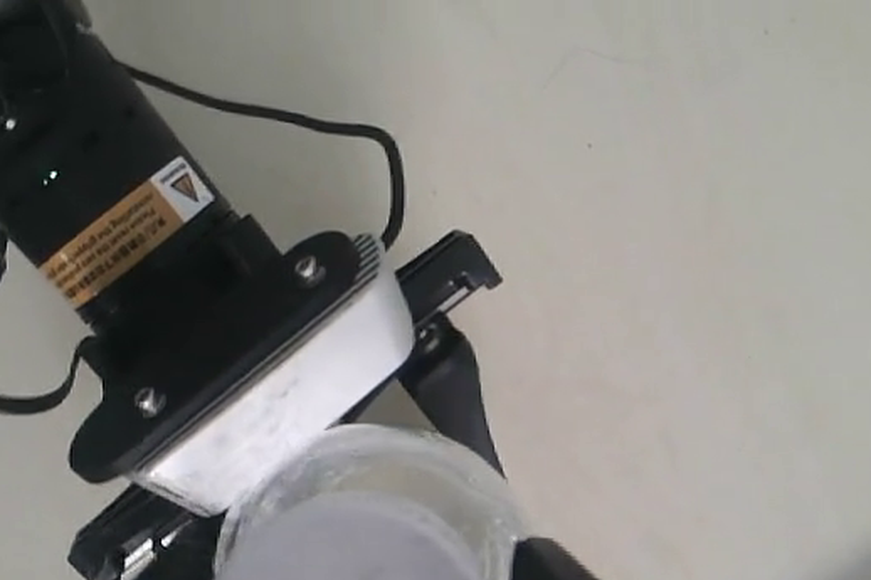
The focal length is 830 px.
need width of the label located at <153, 210>
I need it in millimetres. Just the number.

15

Quick one: depth of the label located at <153, 210>? I need it in millimetres. Just the number.

234

Along whichever side is longest, how long is the label located at <153, 210>? I need it in millimetres. Just the number.

52

